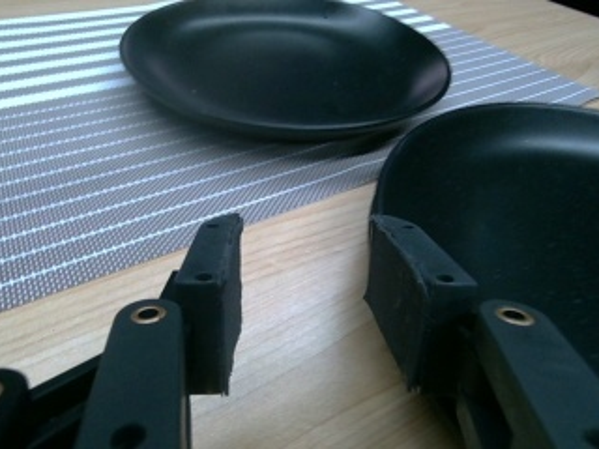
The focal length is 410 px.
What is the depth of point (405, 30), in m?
0.303
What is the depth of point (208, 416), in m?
0.127
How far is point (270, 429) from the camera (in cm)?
12.5
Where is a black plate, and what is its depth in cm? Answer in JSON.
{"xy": [307, 70], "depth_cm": 28.1}
